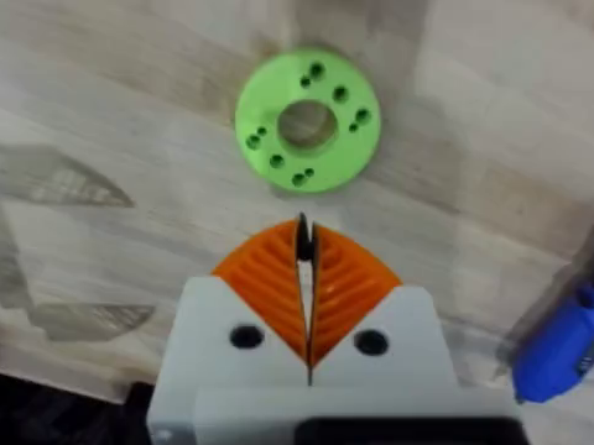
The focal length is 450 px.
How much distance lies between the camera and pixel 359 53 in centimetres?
26.6

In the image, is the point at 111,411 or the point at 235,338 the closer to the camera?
the point at 235,338

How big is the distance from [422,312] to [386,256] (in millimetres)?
205

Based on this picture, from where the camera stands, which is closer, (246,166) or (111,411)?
(246,166)

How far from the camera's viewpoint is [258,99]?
26.3cm

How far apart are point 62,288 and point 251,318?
0.930 ft

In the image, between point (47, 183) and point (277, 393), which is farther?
point (47, 183)

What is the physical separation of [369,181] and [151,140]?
5.87 inches

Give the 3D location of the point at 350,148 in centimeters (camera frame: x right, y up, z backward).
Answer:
(3.3, 4.6, -27.9)

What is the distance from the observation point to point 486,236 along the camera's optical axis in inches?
13.35

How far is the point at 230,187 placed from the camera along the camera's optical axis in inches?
12.49

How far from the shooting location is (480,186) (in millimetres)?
315

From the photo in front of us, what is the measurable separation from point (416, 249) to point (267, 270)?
20.0cm

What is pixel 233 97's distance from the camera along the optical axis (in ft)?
0.922

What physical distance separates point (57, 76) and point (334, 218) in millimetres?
202

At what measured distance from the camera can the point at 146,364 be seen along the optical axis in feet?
1.379

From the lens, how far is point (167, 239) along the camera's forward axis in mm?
343

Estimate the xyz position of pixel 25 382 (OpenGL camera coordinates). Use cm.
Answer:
(-26.2, -15.5, -44.0)

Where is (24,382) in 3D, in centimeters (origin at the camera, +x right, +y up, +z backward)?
(-26.4, -15.5, -44.0)

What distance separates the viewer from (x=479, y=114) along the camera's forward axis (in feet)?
0.941

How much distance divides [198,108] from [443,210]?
0.185 m

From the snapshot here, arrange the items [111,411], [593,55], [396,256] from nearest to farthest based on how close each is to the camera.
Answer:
[593,55] → [396,256] → [111,411]

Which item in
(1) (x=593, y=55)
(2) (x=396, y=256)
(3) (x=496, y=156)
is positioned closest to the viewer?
(1) (x=593, y=55)
